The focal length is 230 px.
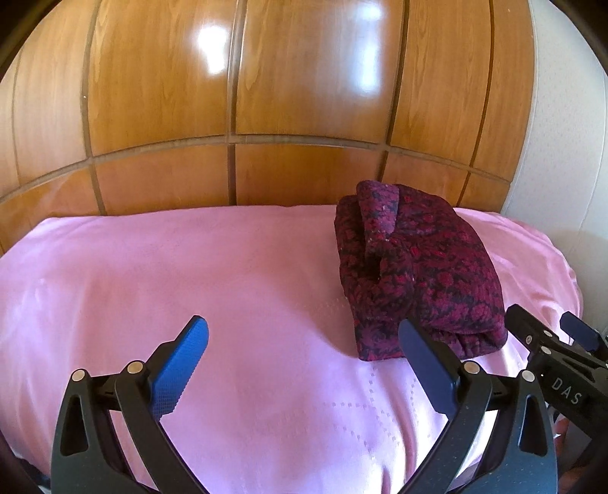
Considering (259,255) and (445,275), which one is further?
(259,255)

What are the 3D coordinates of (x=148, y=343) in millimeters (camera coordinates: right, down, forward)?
(-183, 110, 216)

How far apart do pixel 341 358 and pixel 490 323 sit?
17.2cm

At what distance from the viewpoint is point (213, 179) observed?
485 mm

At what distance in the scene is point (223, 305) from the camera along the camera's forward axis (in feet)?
0.89

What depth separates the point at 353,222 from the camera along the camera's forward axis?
28.3 centimetres

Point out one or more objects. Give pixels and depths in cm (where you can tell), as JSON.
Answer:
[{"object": "pink bed cover", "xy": [227, 274], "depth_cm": 31.5}, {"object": "glossy wooden panelled headboard", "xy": [265, 113]}, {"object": "dark red patterned garment", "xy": [418, 274]}]

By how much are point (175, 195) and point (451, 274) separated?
544 millimetres

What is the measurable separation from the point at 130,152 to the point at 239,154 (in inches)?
10.22

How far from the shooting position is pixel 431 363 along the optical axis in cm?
7.3

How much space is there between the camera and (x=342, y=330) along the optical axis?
0.839 ft

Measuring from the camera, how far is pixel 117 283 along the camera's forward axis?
27.9 centimetres

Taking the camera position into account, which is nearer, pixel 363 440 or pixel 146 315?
pixel 363 440

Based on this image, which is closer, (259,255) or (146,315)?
(146,315)

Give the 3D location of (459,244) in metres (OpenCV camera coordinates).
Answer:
(0.177, -0.008, 0.221)

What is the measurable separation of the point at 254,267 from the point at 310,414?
21.6cm

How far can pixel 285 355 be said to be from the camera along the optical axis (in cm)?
22.5

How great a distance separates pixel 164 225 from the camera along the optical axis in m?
0.41
